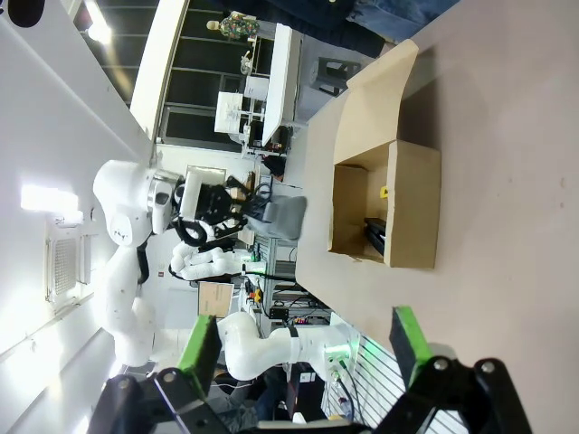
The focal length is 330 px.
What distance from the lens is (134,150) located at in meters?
4.757

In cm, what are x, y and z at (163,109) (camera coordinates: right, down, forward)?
(-258.5, -233.5, 604.7)

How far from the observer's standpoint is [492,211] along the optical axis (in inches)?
13.83

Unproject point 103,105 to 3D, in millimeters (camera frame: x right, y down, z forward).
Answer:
(-2109, -1346, 3108)

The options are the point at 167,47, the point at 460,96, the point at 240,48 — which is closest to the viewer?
the point at 460,96

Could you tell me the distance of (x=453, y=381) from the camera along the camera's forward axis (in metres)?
0.093

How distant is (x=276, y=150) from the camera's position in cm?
520.5

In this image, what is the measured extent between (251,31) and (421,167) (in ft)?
23.169

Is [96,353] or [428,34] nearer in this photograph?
[428,34]

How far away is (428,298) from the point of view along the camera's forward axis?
461 mm

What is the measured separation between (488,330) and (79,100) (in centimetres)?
335.7

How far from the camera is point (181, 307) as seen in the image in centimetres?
587.0

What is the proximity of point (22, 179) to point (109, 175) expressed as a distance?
200.4cm

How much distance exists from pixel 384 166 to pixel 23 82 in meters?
2.339

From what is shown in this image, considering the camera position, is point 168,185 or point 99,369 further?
point 99,369

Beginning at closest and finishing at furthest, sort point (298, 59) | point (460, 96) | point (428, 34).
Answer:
point (460, 96) < point (428, 34) < point (298, 59)

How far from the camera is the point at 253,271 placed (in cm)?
240.3

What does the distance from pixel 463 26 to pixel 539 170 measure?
26.8 centimetres

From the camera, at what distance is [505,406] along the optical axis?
0.072 m

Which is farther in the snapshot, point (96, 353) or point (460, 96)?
point (96, 353)

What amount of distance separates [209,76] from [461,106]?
684.8cm

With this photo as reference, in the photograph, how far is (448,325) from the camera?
16.10 inches

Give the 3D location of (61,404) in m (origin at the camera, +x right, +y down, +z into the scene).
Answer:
(-2.186, 1.726, 2.217)
